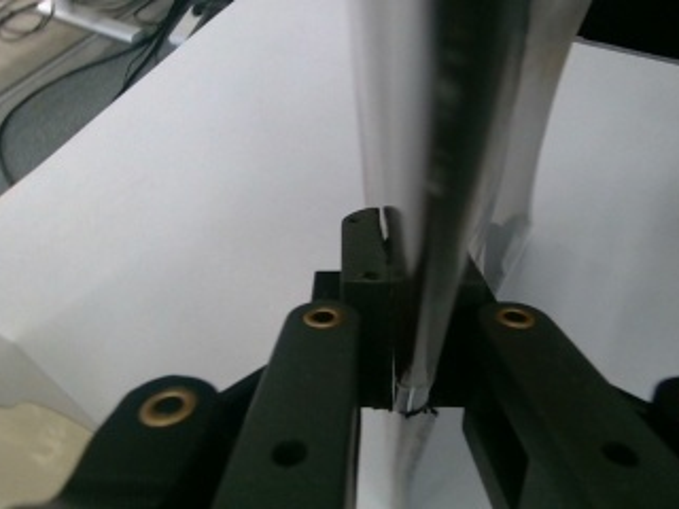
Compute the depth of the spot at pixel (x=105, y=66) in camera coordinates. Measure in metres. I'd estimate 1.640 m.
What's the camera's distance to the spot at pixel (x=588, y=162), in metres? Roughly 0.348 m from the viewpoint.
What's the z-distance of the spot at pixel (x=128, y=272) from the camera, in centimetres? Somewhere near 33.1 cm.
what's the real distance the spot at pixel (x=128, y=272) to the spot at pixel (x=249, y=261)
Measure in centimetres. It comes to 8.6 cm.
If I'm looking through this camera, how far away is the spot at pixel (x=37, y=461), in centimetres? Around 26.5 cm.
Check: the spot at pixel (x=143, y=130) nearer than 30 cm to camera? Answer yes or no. no
